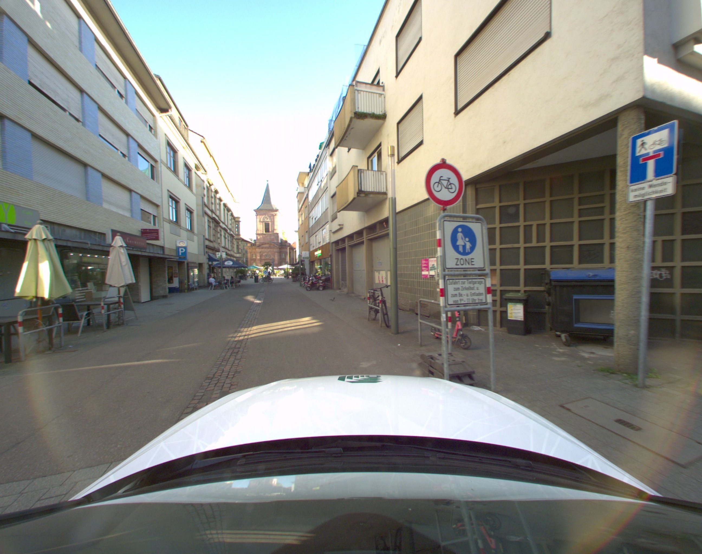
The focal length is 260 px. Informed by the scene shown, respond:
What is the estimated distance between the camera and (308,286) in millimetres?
21014

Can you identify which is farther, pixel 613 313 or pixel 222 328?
pixel 222 328

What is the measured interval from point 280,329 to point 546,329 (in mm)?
6491

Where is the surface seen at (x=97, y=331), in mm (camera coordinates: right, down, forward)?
(-7200, 1534, 7322)

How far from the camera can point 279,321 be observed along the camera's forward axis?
8529 mm

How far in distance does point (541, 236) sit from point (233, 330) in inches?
321

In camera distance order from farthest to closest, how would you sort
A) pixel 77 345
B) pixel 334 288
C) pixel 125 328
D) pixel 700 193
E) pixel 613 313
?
pixel 334 288 > pixel 125 328 > pixel 77 345 > pixel 700 193 > pixel 613 313

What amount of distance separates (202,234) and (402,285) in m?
24.0

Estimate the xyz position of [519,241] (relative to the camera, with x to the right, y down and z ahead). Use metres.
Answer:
(3.88, -0.79, 6.24)

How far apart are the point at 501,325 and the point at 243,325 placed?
7188 millimetres

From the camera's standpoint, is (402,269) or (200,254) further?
(200,254)

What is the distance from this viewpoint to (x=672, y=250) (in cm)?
506

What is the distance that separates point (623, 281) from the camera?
4584 millimetres

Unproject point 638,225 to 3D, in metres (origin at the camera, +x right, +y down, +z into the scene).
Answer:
(5.66, -0.99, 5.26)

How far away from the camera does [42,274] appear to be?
5385 mm

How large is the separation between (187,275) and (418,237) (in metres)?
21.0

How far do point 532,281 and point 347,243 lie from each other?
472 inches

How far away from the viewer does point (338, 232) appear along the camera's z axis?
737 inches

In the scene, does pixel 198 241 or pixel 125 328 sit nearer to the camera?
pixel 125 328

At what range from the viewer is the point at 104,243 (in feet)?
36.6

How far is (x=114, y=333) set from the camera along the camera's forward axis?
7083mm

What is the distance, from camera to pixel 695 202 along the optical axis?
4.91 m

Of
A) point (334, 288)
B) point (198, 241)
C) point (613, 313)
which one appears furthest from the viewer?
point (198, 241)
